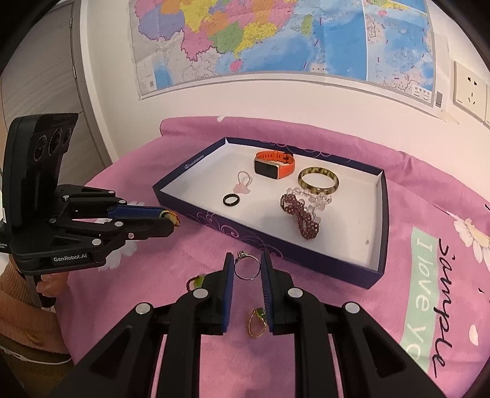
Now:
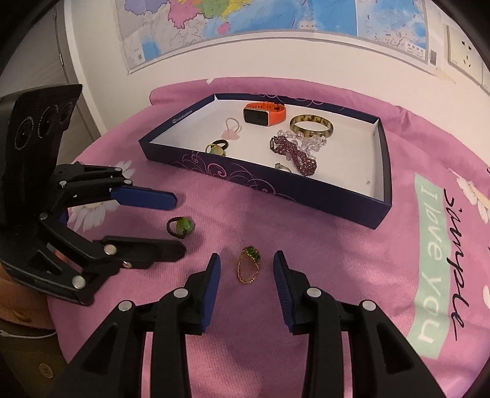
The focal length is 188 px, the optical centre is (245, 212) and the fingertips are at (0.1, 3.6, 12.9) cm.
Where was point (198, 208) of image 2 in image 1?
[212, 266]
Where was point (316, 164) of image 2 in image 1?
[318, 228]
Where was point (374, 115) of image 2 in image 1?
[378, 167]
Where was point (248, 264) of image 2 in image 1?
[257, 322]
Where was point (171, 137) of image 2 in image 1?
[184, 183]
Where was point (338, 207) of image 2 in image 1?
[337, 272]
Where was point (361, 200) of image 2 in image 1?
[356, 269]
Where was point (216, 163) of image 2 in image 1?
[230, 225]
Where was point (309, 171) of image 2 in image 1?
[311, 235]
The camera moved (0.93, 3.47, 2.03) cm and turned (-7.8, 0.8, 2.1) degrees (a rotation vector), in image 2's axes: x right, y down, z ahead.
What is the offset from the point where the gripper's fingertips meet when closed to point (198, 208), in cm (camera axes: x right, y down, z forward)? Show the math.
Match in image 1: (212, 266)
Lens distortion: too large to triangulate
Estimated depth ≈ 16.8 cm
Right of the camera ≈ -4.4 cm
Down from the camera ≈ -0.3 cm
Offset = (right, down, depth) - fingertips = (-4.4, -0.3, 16.8) - (0.1, 3.6, 12.9) = (-4.5, -3.9, 3.9) cm
Is that point where the fingertips would close? no
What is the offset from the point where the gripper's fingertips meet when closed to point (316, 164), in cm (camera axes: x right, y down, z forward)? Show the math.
Match in image 1: (318, 228)
Lens distortion: too large to triangulate
Estimated depth ≈ 17.4 cm
Right of the camera ≈ 7.0 cm
Down from the camera ≈ -4.7 cm
Offset = (right, down, depth) - fingertips = (7.0, -4.7, 17.4) - (0.1, 3.6, 12.9) = (6.9, -8.3, 4.5) cm
Is that point where the fingertips would close? no
